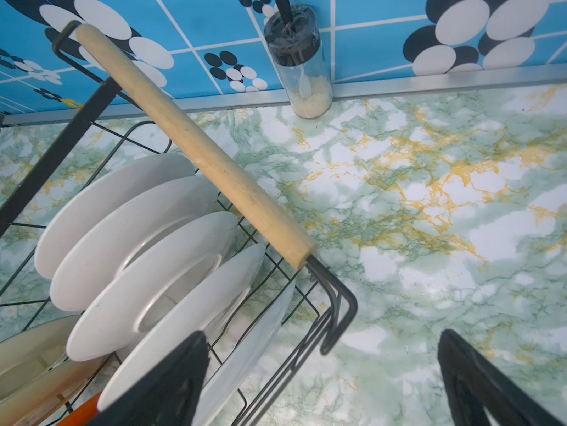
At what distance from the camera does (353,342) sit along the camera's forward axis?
28.4cm

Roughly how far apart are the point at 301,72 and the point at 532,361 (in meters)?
0.397

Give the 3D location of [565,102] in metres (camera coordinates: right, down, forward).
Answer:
(0.352, -0.130, 0.247)

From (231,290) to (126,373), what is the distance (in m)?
0.076

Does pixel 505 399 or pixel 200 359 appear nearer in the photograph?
pixel 505 399

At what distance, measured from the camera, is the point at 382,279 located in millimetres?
284

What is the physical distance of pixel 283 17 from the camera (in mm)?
256

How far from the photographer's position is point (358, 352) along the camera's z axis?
0.921 feet

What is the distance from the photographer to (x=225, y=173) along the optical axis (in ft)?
0.435

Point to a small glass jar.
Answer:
[303, 74]

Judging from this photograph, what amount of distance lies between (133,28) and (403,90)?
378 millimetres

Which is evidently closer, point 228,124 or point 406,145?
point 406,145

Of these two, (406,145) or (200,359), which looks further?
(406,145)

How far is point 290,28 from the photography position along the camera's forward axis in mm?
259

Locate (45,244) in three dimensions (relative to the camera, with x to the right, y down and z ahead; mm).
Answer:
(-183, 23, 216)

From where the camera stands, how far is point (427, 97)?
303 millimetres

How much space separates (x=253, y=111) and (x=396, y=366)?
1.255 feet

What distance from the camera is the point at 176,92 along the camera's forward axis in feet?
1.465
